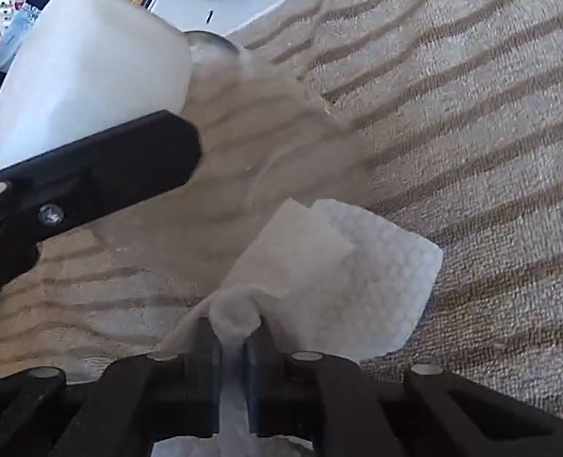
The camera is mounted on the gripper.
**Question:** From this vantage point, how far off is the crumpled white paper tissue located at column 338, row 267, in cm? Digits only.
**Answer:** 13.9

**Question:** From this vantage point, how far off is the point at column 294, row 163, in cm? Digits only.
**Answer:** 16.0

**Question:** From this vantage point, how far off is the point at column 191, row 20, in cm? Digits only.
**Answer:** 31.2

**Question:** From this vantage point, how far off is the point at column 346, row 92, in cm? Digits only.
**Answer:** 19.6

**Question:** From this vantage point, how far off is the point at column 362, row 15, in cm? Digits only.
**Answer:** 20.1

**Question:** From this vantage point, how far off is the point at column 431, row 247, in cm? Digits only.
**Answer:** 14.9

